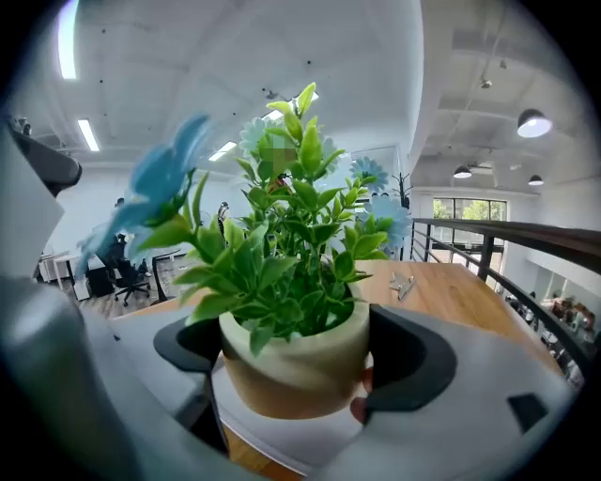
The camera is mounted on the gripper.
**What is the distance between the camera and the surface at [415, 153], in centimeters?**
180.5 centimeters, roughly.

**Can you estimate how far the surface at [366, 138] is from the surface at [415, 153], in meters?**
About 0.972 meters apart.

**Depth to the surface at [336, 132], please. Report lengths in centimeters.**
Somewhere near 261.5 centimeters.

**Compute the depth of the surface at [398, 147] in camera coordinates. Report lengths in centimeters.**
It's roughly 202.1 centimeters from the lens.

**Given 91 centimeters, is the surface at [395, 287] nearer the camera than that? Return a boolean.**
true

